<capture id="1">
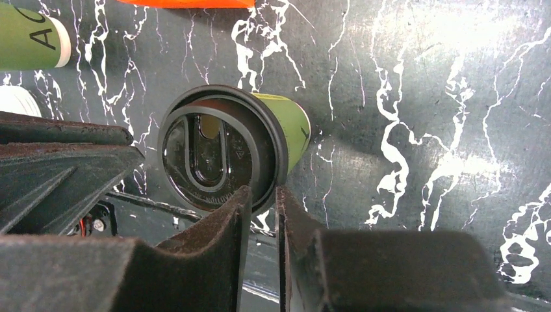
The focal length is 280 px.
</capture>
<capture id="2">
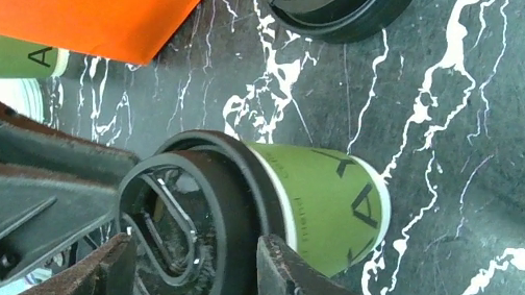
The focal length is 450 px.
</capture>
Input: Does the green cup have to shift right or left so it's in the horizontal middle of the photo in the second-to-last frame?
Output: Right
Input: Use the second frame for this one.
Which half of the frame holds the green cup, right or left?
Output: Left
